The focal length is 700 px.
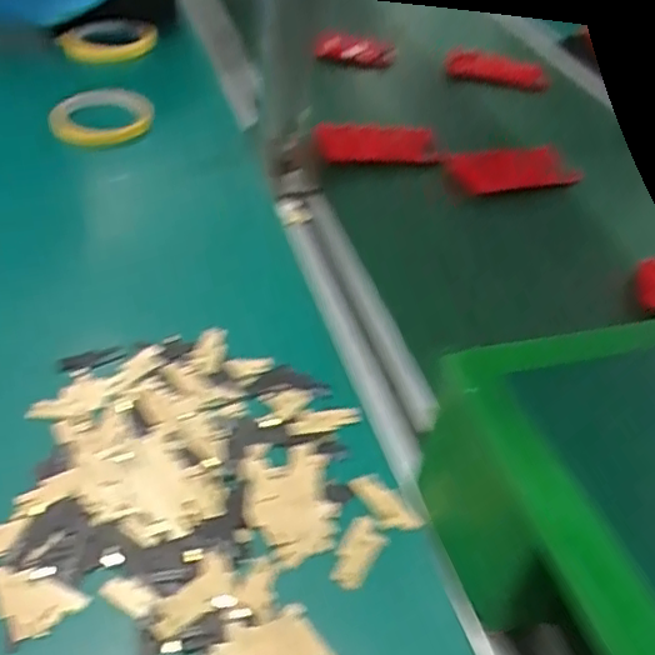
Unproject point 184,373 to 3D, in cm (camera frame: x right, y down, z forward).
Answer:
(-8.9, 2.9, 43.6)

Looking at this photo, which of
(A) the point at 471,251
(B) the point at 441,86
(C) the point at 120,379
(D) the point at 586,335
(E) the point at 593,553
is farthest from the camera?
(B) the point at 441,86

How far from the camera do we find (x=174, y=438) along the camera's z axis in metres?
0.396

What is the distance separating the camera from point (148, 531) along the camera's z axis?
35.4cm

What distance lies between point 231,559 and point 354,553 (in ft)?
0.206

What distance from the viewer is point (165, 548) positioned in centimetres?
35.2

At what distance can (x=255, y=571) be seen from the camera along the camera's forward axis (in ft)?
1.141

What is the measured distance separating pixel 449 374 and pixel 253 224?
61.1 cm

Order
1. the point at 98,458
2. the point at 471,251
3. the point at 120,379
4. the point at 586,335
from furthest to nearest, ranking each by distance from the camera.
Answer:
the point at 471,251 > the point at 120,379 > the point at 98,458 > the point at 586,335

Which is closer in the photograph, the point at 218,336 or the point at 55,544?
the point at 55,544

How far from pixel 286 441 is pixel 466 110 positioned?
57.7 centimetres

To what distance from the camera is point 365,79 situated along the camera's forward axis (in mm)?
836

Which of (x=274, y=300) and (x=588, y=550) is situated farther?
(x=274, y=300)

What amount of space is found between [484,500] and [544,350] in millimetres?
76

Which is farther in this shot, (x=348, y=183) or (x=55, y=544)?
(x=348, y=183)

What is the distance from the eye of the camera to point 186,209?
823 mm

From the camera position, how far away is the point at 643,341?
335 millimetres

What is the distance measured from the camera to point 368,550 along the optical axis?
0.363 m

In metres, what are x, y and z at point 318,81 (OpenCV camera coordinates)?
(-0.011, -0.284, 0.807)

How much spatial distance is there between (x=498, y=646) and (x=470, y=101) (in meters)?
0.661

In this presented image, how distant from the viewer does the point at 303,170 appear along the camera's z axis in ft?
1.907

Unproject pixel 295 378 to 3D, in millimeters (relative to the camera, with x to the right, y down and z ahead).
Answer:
(-20, 32, 439)

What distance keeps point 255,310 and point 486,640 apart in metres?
0.789
